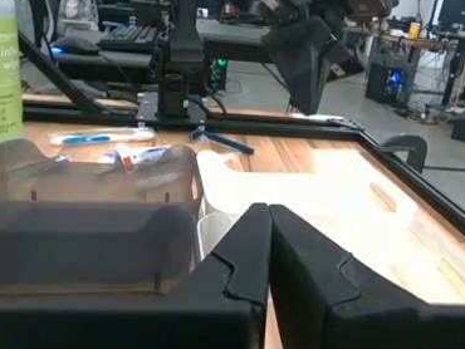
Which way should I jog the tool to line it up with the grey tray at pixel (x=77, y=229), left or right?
left
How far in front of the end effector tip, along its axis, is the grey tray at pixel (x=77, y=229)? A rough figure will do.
19 cm
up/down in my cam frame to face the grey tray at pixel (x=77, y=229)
down
